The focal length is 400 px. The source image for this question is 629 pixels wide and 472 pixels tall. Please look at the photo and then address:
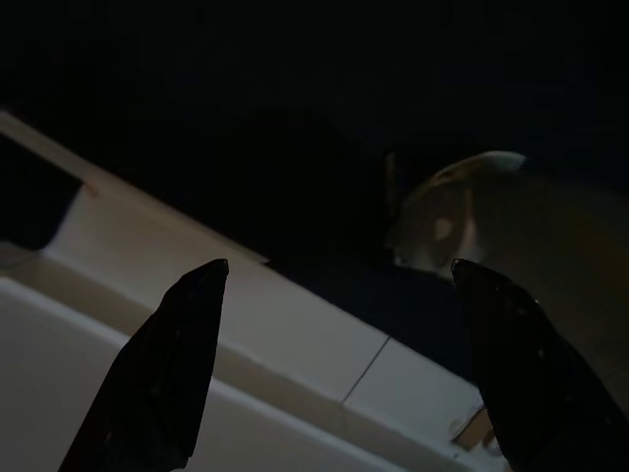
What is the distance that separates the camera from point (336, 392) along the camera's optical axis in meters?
0.753

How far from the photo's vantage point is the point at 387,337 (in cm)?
73.5

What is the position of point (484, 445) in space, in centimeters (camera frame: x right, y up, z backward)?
(34.6, -44.0, -83.0)

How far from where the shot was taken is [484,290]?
0.094 meters

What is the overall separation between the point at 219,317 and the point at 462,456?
90.9 cm

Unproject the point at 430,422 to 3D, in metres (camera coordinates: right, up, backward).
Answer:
(0.228, -0.378, -0.805)

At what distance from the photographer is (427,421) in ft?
2.637

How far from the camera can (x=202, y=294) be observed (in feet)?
0.294

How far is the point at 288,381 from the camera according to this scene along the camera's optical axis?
0.720m

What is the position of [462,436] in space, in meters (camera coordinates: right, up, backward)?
(0.297, -0.413, -0.819)

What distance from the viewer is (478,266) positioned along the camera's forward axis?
0.100m

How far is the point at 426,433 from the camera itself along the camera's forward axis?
80.7 centimetres

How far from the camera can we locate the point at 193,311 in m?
0.083
